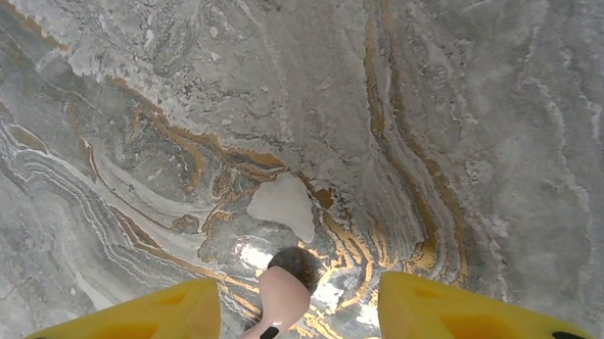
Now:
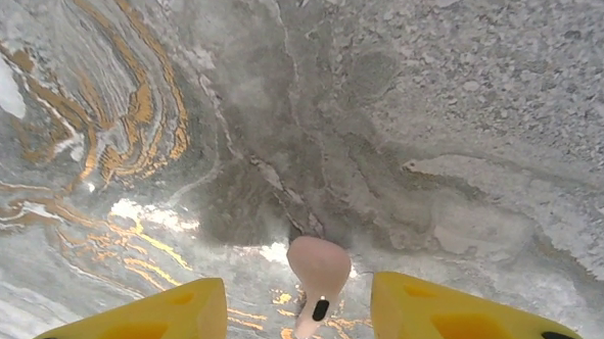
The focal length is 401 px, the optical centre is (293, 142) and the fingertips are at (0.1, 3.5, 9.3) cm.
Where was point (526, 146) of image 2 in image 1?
out of view
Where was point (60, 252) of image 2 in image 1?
out of view
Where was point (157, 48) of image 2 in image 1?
[455, 210]
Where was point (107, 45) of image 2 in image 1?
[407, 199]
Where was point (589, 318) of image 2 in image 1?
out of view
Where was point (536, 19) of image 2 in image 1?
out of view
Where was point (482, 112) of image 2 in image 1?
out of view
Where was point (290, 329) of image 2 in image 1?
out of view
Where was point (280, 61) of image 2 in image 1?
[578, 243]
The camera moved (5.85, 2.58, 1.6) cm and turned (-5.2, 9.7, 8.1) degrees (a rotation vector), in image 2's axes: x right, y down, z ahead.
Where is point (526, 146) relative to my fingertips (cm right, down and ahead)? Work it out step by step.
Match in image 1: out of view, so can't triangulate
Estimated depth: about 9.7 cm
Right of the camera = (x - centre x) * depth / focal length = (526 - 293) * 9.7 / 401 = 5.6 cm
Down from the camera = (y - centre y) * depth / focal length = (146 - 142) * 9.7 / 401 = 0.1 cm
Offset = (right, down, depth) - fingertips = (5.6, 0.1, 9.7) - (0.1, 3.5, 9.3) = (5.5, -3.4, 0.4) cm
Between the fingers? no
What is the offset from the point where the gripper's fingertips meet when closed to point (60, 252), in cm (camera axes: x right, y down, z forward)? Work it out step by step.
Match in image 1: out of view, so can't triangulate
Estimated depth: about 11.4 cm
Right of the camera = (x - centre x) * depth / focal length = (60 - 293) * 11.4 / 401 = -6.6 cm
Down from the camera = (y - centre y) * depth / focal length = (252 - 142) * 11.4 / 401 = 3.1 cm
Offset = (right, down, depth) - fingertips = (-6.6, 3.1, 11.4) - (0.1, 3.5, 9.3) = (-6.7, -0.4, 2.1) cm
Between the fingers? no
